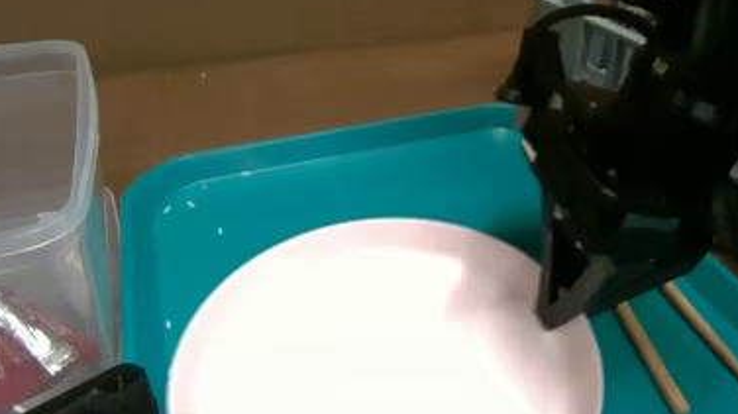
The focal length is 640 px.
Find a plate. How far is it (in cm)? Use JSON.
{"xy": [385, 405], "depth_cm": 27.8}
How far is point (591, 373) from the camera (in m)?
0.280
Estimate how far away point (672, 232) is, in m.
0.247
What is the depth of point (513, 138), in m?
0.483
